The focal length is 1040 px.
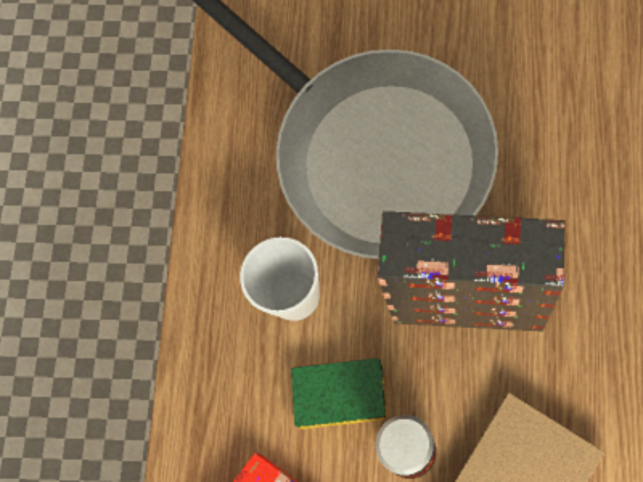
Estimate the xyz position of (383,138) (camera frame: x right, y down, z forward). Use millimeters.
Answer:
(69, -115, 1167)

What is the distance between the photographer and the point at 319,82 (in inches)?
45.49

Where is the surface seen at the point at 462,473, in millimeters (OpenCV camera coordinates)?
(139, 228, 1028)

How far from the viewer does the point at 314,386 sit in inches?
42.54

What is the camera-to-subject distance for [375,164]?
116.1 cm

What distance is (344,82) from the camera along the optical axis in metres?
1.171

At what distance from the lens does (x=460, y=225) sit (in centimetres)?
89.4

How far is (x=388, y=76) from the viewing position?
117.2 cm

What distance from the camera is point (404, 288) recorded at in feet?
3.055

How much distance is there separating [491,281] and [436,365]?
0.243 metres

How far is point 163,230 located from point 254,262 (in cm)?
88.5

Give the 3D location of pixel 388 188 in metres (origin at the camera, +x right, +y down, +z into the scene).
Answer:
(0.074, -0.058, 1.152)

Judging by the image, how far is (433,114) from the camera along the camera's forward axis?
116.7 cm

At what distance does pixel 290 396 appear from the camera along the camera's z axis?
1113 mm
